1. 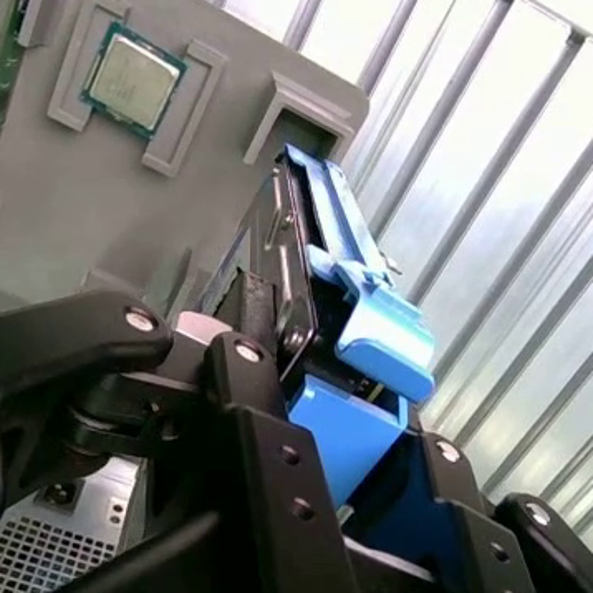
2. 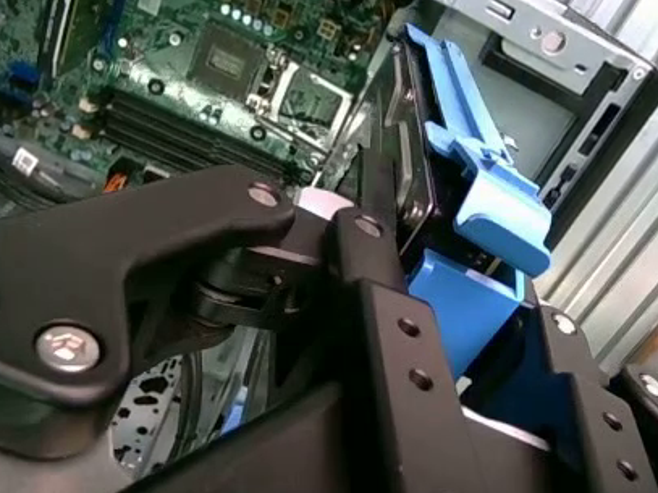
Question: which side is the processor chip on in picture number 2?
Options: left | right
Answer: left

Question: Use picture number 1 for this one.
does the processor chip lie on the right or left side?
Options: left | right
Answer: left

